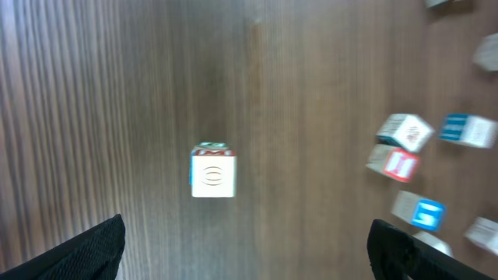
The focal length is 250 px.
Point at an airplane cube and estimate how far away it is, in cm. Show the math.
Pixel: (405, 131)
Opposite edges: (395, 145), (417, 116)
Apparent size = sqrt((417 - 395)^2 + (145 - 116)^2) = 36 px
True size: about 3.8 cm
Depth = focal length * true size / apparent size = 250 * 3.8 / 36 = 26.4 cm
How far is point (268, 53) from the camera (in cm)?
26.7
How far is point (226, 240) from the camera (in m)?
0.285
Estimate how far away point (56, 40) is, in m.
0.243
